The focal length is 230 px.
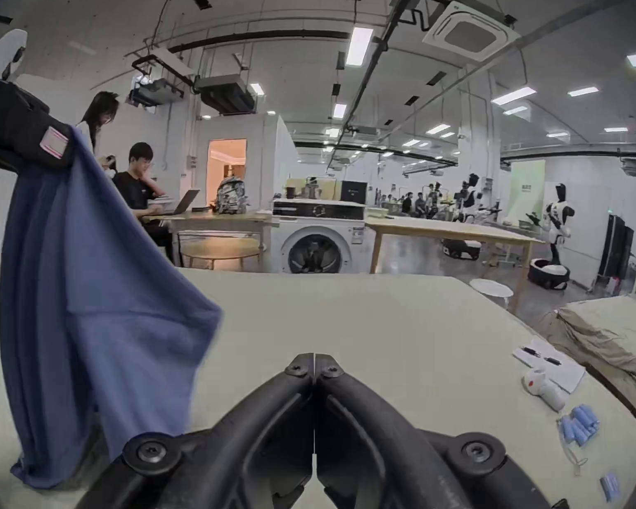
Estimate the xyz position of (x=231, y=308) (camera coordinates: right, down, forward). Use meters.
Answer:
(-0.257, 0.160, 0.654)

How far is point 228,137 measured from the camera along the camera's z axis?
5736mm

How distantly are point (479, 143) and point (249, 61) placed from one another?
22.920ft

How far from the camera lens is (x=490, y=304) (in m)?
0.736

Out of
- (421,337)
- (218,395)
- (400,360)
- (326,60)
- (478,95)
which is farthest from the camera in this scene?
(326,60)

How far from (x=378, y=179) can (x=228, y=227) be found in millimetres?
7126

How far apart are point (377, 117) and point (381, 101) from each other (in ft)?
2.190

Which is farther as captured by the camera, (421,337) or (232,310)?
(232,310)

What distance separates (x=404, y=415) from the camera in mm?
322

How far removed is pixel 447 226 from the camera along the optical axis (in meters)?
1.683

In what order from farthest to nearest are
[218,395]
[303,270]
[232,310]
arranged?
[303,270], [232,310], [218,395]

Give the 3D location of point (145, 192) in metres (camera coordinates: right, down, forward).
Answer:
(-1.454, -0.521, 1.593)

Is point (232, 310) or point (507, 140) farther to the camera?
point (507, 140)

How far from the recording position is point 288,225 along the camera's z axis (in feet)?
4.753

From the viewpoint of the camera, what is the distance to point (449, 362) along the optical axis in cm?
44.8

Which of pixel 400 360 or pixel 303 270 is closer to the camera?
pixel 400 360

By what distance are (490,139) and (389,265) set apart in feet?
16.754

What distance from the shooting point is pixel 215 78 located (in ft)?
13.089

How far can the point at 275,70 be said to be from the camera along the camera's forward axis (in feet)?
19.452

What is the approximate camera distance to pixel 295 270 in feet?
5.196

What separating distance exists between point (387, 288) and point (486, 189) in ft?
21.174

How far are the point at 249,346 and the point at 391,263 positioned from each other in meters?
3.478

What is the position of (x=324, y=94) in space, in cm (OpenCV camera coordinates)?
(26.9, -572.5, 718.8)
